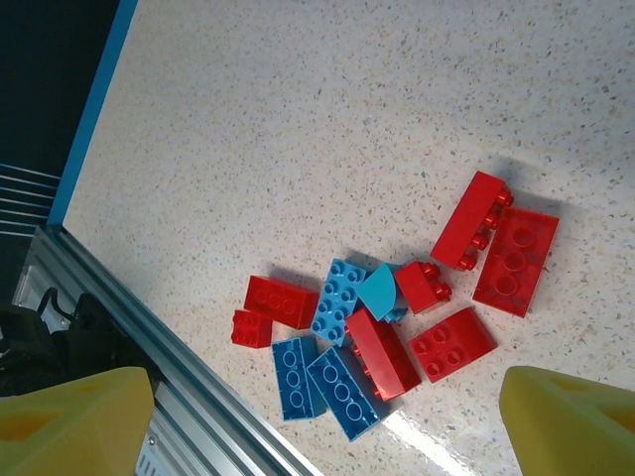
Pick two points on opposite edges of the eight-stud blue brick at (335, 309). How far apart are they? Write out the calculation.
Physical size ≈ 6.1 cm
Edges: (327, 339), (350, 264)
Size in the image = √((350 − 327)² + (339 − 264)²) = 78 px
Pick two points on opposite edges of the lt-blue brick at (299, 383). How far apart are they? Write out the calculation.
Physical size ≈ 6.3 cm
Edges: (292, 339), (305, 418)
Size in the image = √((305 − 292)² + (418 − 339)²) = 80 px
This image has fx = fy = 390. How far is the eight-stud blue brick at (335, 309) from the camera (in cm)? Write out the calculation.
Depth = focal length × physical size / size in the image = 390 × 6.1 / 78 = 30.5 cm
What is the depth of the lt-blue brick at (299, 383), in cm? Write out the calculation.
Depth = focal length × physical size / size in the image = 390 × 6.3 / 80 = 30.7 cm
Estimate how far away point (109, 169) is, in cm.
55.4
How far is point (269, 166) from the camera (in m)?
0.389
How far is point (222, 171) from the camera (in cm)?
42.4
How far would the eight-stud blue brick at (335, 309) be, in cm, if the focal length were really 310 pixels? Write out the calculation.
Depth = focal length × physical size / size in the image = 310 × 6.1 / 78 = 24.2 cm
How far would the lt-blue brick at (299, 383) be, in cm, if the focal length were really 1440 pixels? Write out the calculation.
Depth = focal length × physical size / size in the image = 1440 × 6.3 / 80 = 113.4 cm
